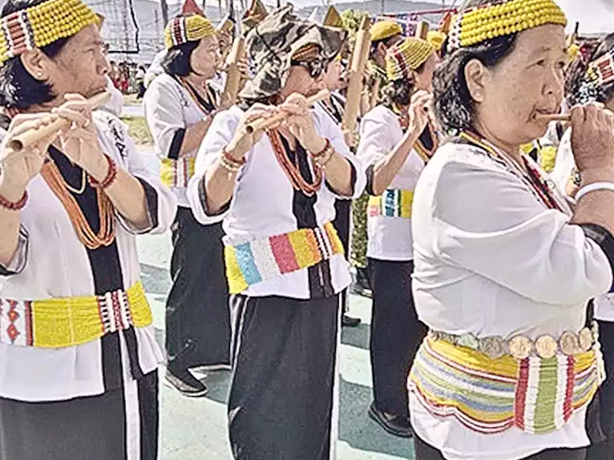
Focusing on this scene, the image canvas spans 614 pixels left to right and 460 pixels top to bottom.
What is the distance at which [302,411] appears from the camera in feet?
9.66

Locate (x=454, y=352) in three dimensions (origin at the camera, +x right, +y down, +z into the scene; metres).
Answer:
(0.34, 0.28, 1.79)

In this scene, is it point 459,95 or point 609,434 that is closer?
point 459,95

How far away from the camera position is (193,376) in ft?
14.4

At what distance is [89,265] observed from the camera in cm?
209

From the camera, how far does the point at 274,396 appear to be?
2913 mm

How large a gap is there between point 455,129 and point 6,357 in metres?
1.25

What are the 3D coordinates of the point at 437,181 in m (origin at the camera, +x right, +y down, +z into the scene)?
(0.29, -0.11, 1.75)

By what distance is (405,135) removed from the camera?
3.54 m

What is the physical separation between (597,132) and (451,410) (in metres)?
0.72

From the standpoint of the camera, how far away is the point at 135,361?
2.18 meters

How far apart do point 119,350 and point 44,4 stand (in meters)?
0.91

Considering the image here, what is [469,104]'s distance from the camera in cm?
183

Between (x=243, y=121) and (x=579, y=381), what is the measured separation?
1.36m

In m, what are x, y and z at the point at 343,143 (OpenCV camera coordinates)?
(0.14, -0.34, 3.15)

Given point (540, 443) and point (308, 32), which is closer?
point (540, 443)

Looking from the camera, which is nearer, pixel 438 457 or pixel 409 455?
pixel 438 457

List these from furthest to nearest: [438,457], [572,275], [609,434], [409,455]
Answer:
[409,455] → [609,434] → [438,457] → [572,275]

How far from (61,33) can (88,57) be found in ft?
0.29

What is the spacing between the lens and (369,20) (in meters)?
4.22

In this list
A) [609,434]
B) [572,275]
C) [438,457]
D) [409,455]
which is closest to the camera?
[572,275]

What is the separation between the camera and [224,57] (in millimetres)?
4894

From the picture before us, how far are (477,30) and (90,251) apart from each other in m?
1.10
